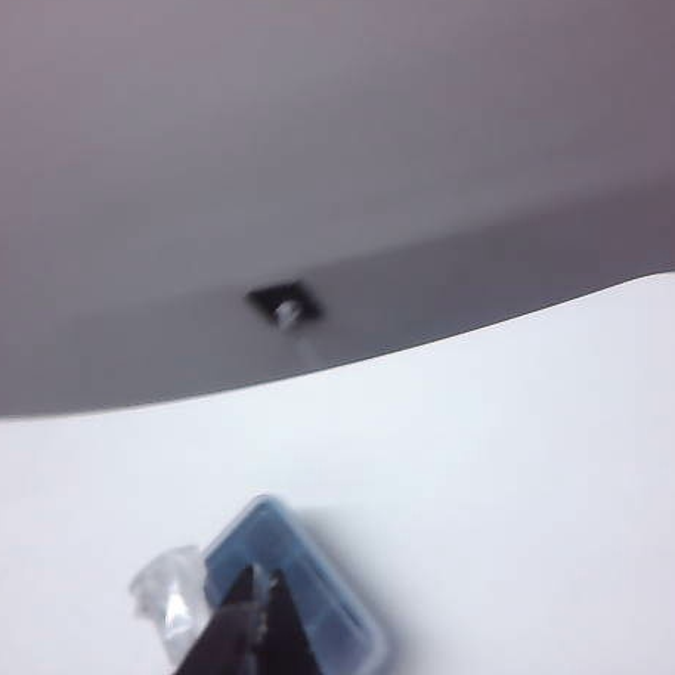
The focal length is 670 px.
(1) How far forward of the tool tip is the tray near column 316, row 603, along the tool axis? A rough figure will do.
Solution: About 15 centimeters.
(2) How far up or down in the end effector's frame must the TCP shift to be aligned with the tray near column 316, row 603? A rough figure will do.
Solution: 22 centimeters down.
